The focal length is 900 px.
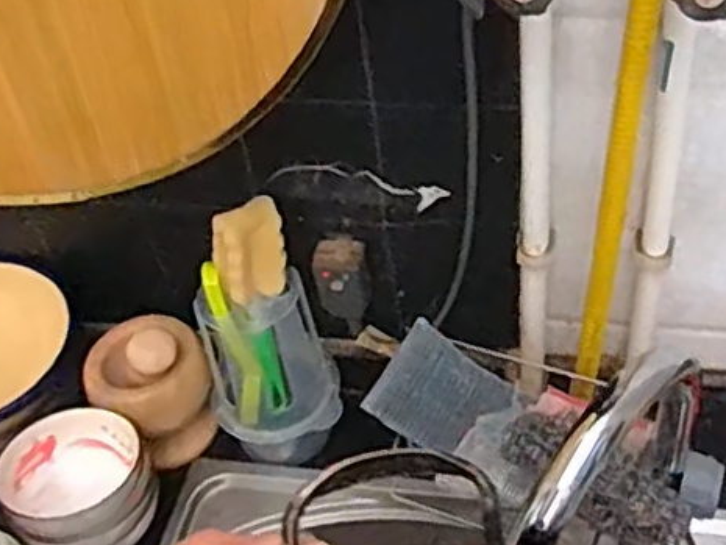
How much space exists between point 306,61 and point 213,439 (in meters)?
0.447

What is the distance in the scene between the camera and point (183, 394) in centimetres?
80.9

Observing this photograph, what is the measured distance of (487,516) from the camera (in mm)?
403

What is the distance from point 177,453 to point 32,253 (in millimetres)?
234

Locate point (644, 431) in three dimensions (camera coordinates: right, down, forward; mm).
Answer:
(200, 111, 635)

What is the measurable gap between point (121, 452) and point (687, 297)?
49.5cm

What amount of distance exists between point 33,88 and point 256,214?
0.645ft

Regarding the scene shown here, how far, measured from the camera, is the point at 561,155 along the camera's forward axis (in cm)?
66.5

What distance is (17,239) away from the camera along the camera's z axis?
873 mm

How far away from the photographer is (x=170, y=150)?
1.939 feet

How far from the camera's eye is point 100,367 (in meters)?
0.823

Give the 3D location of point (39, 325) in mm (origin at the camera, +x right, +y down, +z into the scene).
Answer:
(-295, 46, 861)

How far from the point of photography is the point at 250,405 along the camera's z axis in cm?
79.8

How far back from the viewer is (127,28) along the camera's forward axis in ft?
1.768

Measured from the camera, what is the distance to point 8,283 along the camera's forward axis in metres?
0.871

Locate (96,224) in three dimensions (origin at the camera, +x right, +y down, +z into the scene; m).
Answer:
(-0.252, -0.049, 0.881)
